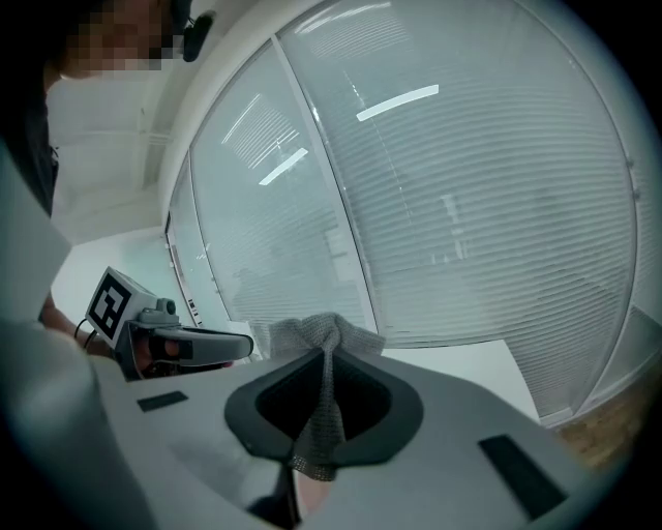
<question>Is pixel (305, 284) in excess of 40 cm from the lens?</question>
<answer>yep</answer>
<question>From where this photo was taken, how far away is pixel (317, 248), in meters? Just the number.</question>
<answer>0.516</answer>
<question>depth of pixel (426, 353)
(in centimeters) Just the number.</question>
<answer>35.7</answer>
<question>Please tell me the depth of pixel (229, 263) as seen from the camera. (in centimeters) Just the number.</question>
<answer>80.6</answer>
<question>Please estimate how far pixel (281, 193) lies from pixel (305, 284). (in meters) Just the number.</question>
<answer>0.348</answer>
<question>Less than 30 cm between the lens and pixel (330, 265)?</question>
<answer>nope</answer>
